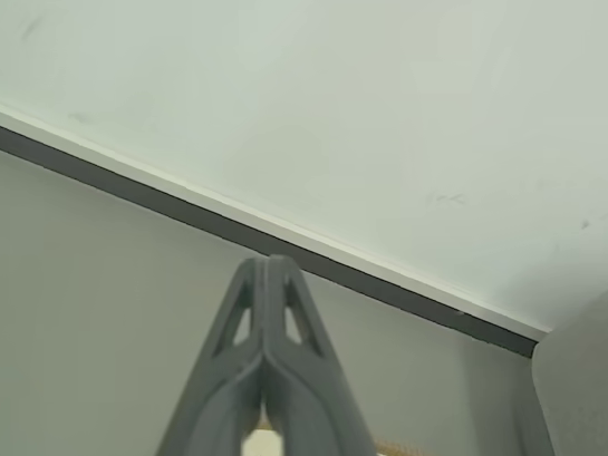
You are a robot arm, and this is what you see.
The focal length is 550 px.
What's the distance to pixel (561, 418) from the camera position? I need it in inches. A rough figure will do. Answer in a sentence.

In this image, the depth of pixel (561, 418) is roughly 25 inches.

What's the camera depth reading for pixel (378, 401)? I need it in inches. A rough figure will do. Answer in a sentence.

The distance between the lens and pixel (378, 401) is 28 inches.

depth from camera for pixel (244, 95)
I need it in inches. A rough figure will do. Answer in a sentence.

The camera is separated from pixel (244, 95) by 27 inches.

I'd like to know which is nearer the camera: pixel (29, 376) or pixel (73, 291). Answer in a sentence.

Of pixel (29, 376) and pixel (73, 291), the shallower in depth is pixel (29, 376).

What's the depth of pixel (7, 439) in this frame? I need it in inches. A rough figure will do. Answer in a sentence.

In this image, the depth of pixel (7, 439) is roughly 19 inches.

